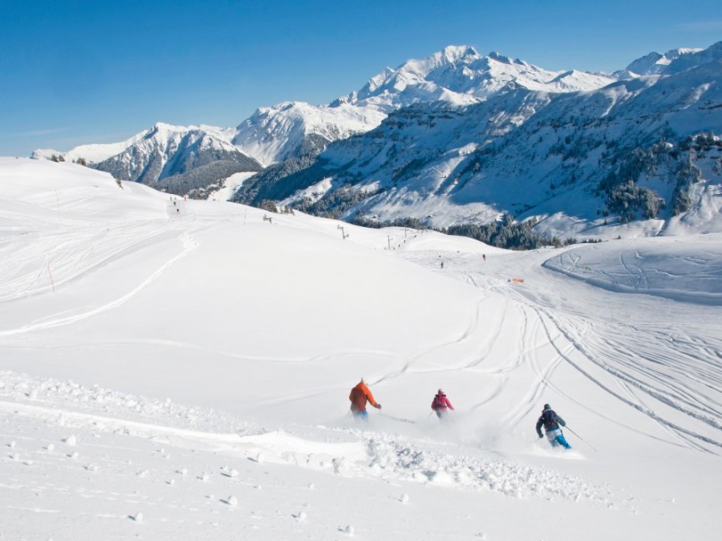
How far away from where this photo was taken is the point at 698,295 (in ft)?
117

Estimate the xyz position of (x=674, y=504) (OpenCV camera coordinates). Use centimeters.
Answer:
(648, 483, 946)

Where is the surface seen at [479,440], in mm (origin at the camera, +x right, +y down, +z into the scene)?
(3460, 4983, 13258)

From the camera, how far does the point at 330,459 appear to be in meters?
8.45

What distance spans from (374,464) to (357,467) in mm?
652

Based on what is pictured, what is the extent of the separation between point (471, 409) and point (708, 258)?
3804 cm

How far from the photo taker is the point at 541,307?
3645 cm

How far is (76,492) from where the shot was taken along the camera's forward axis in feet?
16.8

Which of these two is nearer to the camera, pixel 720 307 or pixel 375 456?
pixel 375 456

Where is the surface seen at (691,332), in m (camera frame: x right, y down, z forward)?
(19.07, 3.56, 26.30)

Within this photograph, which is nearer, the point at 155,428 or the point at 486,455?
the point at 155,428

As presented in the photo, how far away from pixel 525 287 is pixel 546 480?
3596 centimetres

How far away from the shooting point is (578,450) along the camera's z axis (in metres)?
13.2

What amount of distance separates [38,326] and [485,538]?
54.0 ft

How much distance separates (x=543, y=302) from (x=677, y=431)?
23.5 metres

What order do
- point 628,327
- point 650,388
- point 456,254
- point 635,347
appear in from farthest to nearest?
point 456,254, point 628,327, point 635,347, point 650,388

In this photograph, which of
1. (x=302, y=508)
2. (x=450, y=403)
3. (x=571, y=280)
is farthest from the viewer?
(x=571, y=280)

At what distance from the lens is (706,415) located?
1698cm

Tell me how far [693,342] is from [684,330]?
8.63ft

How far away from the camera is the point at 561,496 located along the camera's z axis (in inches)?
353

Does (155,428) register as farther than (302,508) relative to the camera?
Yes

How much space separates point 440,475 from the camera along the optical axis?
8.53m

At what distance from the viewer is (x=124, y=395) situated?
10.6 m
